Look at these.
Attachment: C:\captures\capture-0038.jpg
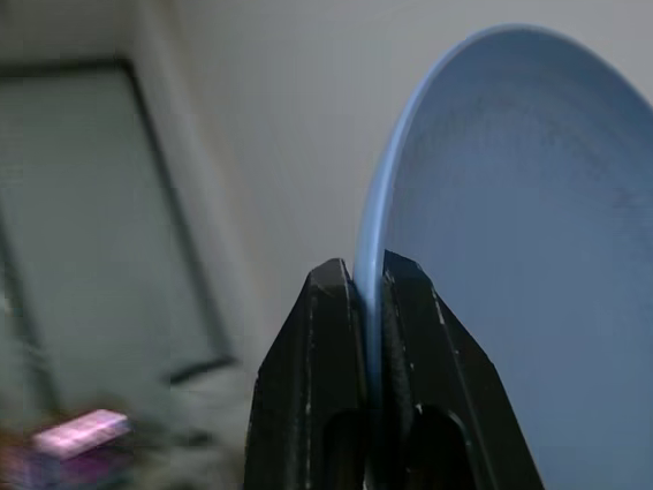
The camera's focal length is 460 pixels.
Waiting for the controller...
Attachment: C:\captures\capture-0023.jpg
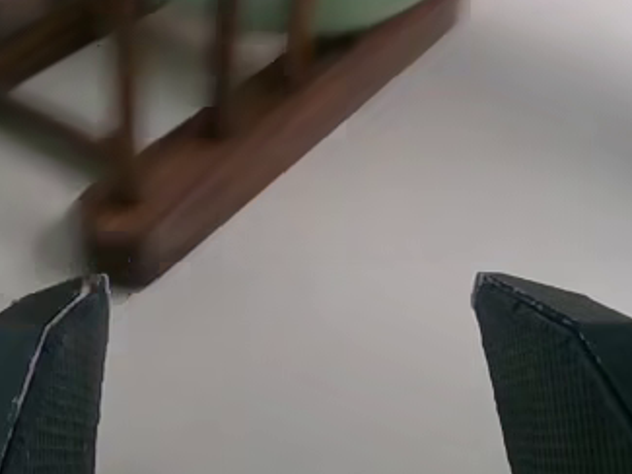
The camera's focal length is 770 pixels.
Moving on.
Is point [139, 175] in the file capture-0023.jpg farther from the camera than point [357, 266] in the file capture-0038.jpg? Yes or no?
yes
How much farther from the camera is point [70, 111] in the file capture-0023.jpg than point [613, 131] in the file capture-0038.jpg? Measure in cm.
6.6 centimetres
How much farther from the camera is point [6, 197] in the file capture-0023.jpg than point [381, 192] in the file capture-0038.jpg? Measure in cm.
12.6 centimetres
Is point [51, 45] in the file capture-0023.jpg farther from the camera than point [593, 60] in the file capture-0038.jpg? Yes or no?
yes
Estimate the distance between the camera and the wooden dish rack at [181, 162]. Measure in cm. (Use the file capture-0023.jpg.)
20.9 centimetres
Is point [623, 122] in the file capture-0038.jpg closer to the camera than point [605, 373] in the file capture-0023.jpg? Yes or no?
no
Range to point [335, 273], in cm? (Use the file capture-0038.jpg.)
7.9 centimetres
